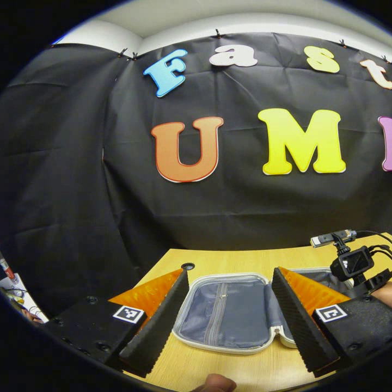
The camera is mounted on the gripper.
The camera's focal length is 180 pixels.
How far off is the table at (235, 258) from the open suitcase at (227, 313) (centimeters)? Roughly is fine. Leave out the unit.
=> 32
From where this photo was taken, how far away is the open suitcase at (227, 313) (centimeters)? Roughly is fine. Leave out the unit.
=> 30
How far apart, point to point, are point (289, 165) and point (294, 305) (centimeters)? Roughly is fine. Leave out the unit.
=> 59
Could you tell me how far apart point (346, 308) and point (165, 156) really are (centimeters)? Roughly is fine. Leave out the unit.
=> 72
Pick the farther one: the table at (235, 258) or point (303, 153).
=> table at (235, 258)
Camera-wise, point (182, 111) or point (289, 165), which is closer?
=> point (289, 165)
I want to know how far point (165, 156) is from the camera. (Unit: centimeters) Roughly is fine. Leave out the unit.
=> 70
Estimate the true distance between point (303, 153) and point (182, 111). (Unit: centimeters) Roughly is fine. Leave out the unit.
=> 51
